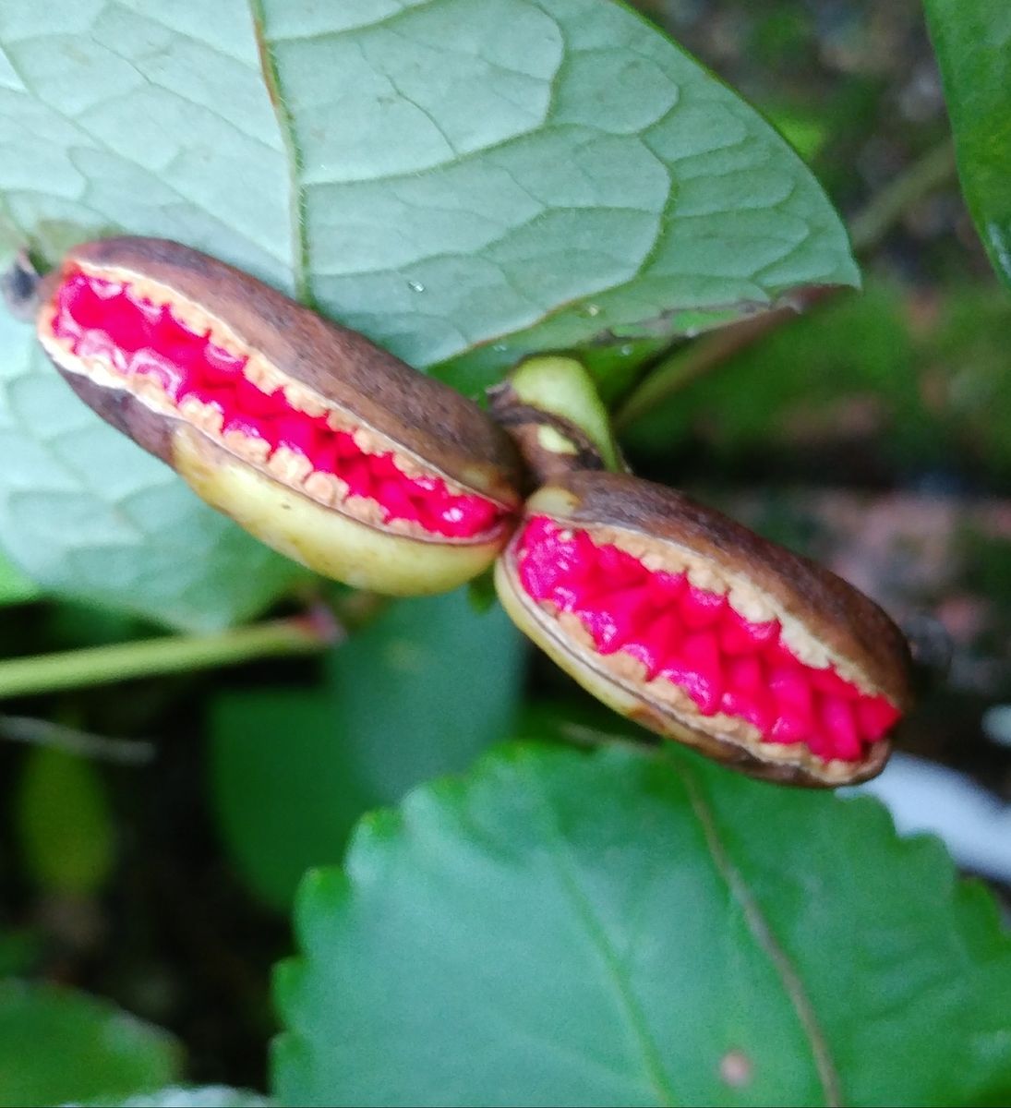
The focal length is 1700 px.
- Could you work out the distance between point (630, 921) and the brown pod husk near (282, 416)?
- About 5.3 cm
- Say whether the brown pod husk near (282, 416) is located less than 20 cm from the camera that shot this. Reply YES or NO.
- YES
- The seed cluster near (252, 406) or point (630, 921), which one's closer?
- The seed cluster near (252, 406)
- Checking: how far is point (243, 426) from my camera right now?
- About 12.3 cm
